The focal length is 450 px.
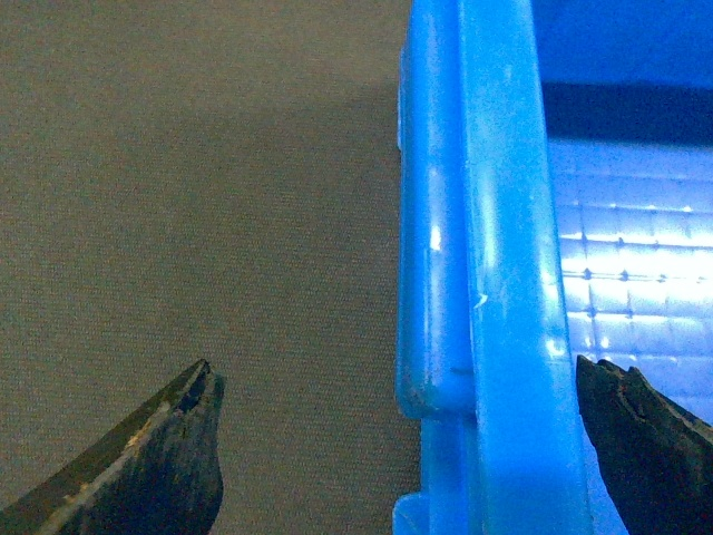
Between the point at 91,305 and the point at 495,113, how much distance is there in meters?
0.230

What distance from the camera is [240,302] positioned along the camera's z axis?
0.778 feet

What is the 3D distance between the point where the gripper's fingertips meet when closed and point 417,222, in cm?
3.5

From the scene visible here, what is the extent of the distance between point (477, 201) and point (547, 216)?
0.012m

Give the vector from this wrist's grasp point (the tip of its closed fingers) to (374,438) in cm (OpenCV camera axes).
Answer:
(-0.4, 5.4, 11.7)

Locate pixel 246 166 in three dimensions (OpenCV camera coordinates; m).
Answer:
(-0.070, -0.066, 0.265)

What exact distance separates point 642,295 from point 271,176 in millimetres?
215

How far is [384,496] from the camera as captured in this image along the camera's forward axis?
0.686 ft

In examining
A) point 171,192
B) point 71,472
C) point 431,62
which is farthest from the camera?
point 171,192

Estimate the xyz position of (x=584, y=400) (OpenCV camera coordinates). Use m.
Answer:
(0.048, 0.027, 0.098)

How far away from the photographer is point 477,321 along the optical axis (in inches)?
2.77

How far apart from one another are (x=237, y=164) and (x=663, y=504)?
25.0 cm

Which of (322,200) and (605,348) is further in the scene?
(322,200)

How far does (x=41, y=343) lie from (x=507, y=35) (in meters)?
0.251

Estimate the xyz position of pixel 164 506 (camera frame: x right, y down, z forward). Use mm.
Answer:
(-33, 38, 74)

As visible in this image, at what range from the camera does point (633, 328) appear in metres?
0.234

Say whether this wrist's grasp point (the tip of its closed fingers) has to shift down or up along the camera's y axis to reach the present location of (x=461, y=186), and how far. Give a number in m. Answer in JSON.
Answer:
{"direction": "up", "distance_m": 0.041}

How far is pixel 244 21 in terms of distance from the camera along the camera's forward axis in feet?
0.995

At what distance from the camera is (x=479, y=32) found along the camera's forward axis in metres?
0.086

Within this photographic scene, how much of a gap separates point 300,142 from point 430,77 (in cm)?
18.4

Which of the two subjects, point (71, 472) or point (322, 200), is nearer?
point (71, 472)

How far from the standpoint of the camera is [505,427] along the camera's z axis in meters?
0.065

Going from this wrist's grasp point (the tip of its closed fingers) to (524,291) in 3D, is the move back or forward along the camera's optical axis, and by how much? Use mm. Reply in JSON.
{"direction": "back", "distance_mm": 29}

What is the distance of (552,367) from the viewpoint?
0.067 meters

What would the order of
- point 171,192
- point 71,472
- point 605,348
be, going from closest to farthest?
1. point 71,472
2. point 605,348
3. point 171,192

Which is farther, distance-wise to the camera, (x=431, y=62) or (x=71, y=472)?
(x=431, y=62)

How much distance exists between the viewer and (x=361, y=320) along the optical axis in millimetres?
236
